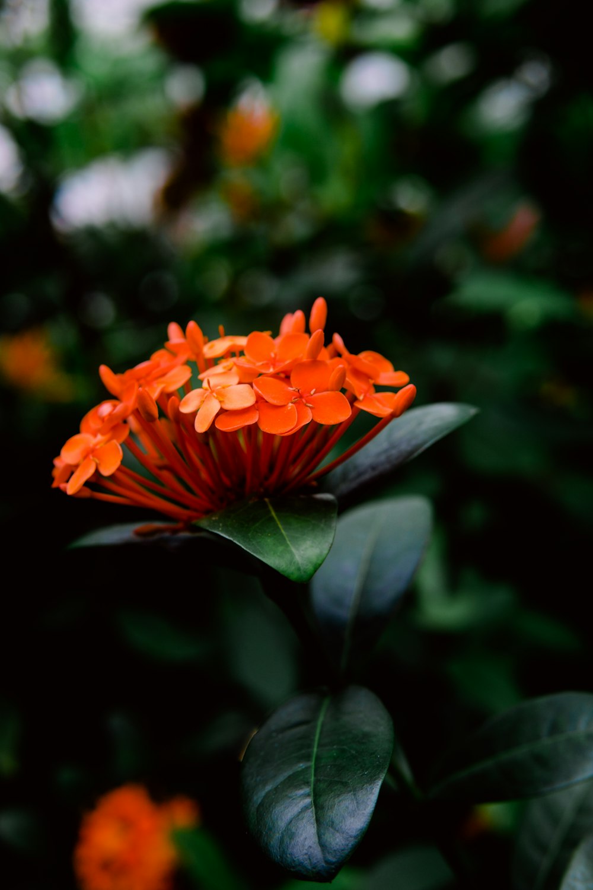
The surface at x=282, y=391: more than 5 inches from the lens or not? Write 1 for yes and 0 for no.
1

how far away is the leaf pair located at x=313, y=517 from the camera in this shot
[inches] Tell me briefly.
8.1 inches.

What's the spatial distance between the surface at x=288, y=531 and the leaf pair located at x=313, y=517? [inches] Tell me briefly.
I get 0.4 inches.

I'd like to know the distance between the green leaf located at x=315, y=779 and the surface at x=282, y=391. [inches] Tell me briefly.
3.8 inches

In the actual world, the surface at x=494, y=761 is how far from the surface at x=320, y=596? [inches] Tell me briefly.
Roughly 3.1 inches.

